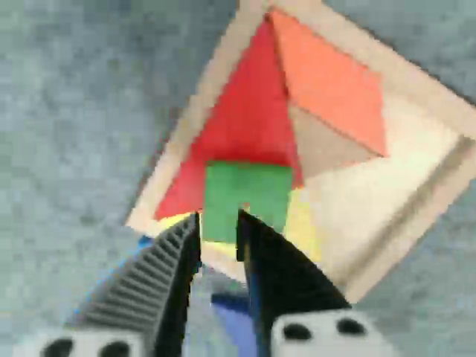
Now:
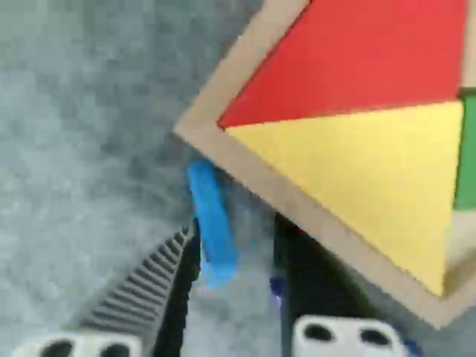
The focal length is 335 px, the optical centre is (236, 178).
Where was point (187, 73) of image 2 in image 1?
[140, 168]
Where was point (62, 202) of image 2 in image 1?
[63, 256]
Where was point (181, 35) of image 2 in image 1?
[134, 146]
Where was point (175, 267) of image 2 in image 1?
on the gripper
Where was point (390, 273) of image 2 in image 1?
hidden
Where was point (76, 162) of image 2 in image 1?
[70, 230]
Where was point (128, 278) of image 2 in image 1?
on the gripper
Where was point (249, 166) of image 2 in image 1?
hidden
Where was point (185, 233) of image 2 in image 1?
on the gripper
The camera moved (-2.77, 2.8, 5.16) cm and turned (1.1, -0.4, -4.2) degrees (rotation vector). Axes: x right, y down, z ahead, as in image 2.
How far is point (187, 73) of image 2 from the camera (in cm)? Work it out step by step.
Same point in image 1: (140, 168)
Lens distortion: small
With the camera's turn undone = (140, 168) rotated by (-1.1, 0.4, 4.2) degrees = (143, 168)
Disparity in y = 168 − 73 = 95 px
Pixels from centre = 168 − 178 = -10 px
Depth = (focal length × move down − pixels from centre × move ahead) ÷ disparity = (335 × 2.8 − (-10) × 5.16) ÷ 95 = (938 − (-51.6)) ÷ 95 = 989.6 ÷ 95 = 10.4 cm
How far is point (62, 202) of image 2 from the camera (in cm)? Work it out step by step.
Same point in image 1: (63, 256)
Lens distortion: small
With the camera's turn undone = (63, 256) rotated by (-1.1, 0.4, 4.2) degrees = (60, 250)
Disparity in y = 250 − 202 = 48 px
Pixels from centre = 250 − 178 = 72 px
Depth = (focal length × move down − pixels from centre × move ahead) ÷ disparity = (335 × 2.8 − 72 × 5.16) ÷ 48 = (938 − 371.52) ÷ 48 = 566.48 ÷ 48 = 11.8 cm
